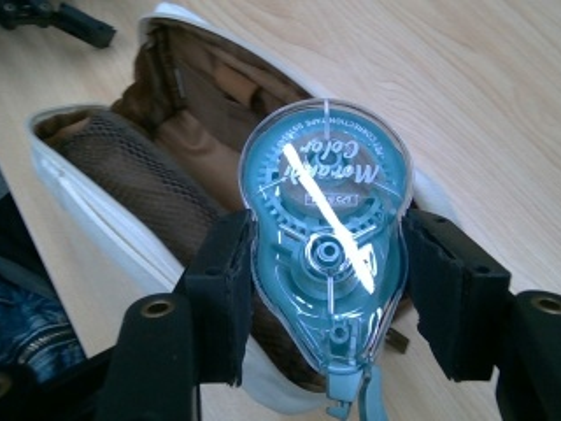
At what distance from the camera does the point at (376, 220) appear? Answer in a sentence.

Relative to the camera, the point at (376, 220) sits at a depth of 91mm.

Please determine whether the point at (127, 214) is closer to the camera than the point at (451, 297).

no

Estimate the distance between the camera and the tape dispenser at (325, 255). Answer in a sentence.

From the lens, the tape dispenser at (325, 255) is about 88mm away.

